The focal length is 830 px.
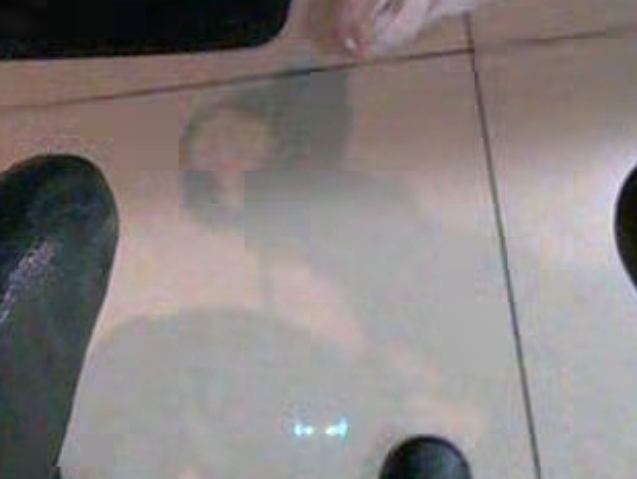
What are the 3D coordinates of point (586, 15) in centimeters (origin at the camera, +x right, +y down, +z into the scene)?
(21.1, -17.6, 63.8)

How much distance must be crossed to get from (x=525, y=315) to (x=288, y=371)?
18.2 centimetres

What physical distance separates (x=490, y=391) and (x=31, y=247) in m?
0.583

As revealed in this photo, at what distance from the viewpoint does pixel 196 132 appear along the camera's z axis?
0.674 metres

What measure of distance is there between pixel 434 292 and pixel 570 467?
0.507 feet

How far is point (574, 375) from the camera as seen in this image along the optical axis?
0.624m

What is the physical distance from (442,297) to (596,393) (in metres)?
0.128

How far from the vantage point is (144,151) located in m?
0.678

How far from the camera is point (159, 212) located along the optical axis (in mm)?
672

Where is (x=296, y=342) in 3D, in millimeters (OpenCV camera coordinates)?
(-17, 76, 650)

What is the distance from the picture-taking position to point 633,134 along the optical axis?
0.629m

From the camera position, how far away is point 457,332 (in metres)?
0.636

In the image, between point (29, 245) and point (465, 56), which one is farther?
point (465, 56)

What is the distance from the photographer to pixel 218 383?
2.146 ft

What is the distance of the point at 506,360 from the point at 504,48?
23.9 centimetres

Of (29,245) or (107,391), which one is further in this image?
(107,391)

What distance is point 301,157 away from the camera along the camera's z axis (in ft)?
2.168

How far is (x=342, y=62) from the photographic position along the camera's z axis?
0.662 m

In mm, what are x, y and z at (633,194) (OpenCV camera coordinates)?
(39, -6, 103)

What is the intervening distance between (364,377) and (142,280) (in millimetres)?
189

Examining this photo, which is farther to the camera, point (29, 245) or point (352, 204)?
point (352, 204)
